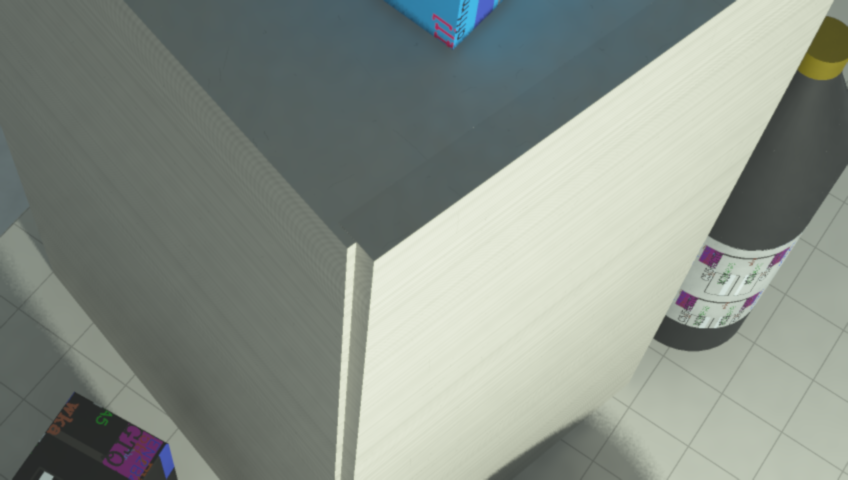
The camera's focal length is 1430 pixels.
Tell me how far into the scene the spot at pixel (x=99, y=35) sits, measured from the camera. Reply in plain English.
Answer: Roughly 21.2 in.
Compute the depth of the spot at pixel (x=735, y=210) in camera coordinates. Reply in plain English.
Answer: The camera is 32.5 in from the spot at pixel (x=735, y=210).
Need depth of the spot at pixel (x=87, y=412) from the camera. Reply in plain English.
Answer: About 30.8 in.
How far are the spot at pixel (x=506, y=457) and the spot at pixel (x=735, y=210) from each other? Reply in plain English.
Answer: It comes to 8.0 in.
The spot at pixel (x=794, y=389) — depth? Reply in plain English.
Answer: 38.9 in.
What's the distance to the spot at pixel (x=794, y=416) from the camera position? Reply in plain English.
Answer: The camera is 38.5 in from the spot at pixel (x=794, y=416).
